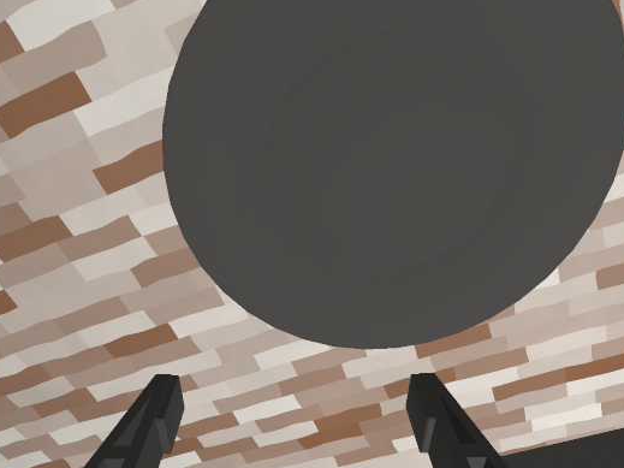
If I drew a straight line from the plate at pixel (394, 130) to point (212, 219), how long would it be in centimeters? About 11.6cm.
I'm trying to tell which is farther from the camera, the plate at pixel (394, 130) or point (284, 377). Point (284, 377).
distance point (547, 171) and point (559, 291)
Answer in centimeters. About 9.8cm.
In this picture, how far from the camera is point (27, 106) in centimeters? About 19.8cm.
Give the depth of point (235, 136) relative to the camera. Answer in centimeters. About 20.2cm.
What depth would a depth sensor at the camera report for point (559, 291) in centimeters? About 26.9cm.
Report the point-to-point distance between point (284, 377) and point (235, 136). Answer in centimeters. About 19.0cm.
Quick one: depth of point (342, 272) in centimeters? About 24.8cm.
